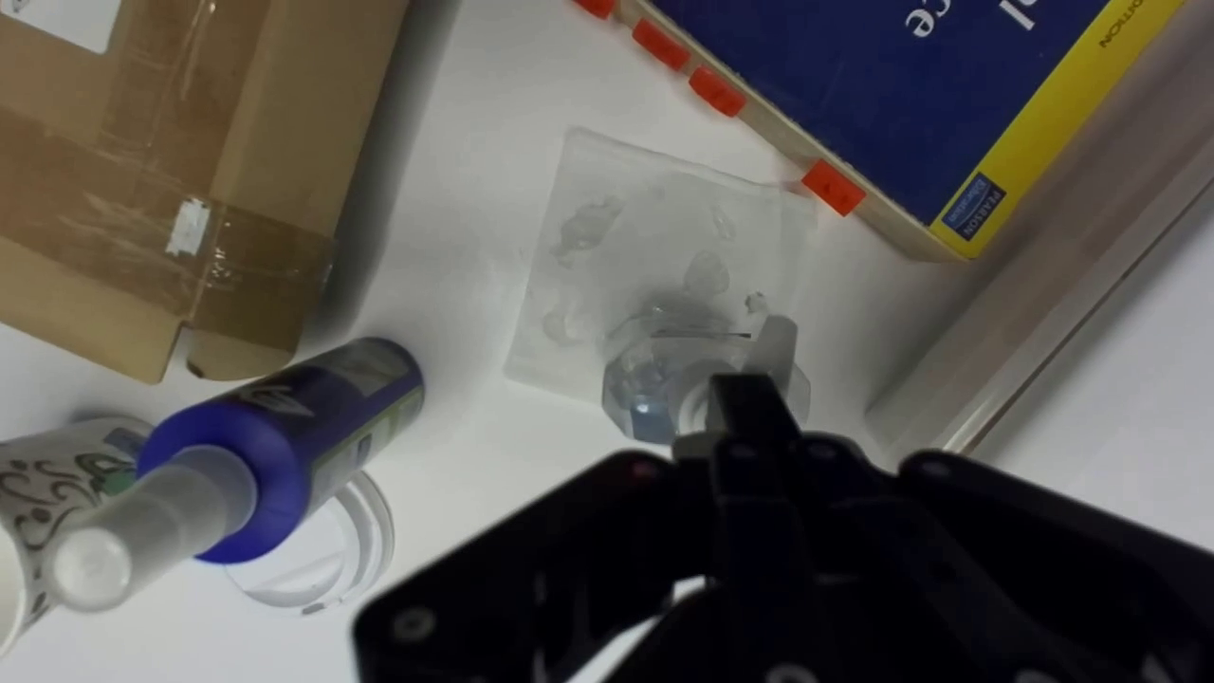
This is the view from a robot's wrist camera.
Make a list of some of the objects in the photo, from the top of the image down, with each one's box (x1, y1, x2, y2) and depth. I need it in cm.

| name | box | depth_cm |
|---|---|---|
| cardboard box | [0, 0, 407, 382] | 26.6 |
| cardboard box | [616, 0, 1184, 261] | 28.6 |
| translucent plastic sheet | [506, 130, 817, 404] | 32.4 |
| blue spray bottle | [46, 339, 424, 612] | 19.0 |
| white plastic lid | [225, 472, 395, 617] | 33.1 |

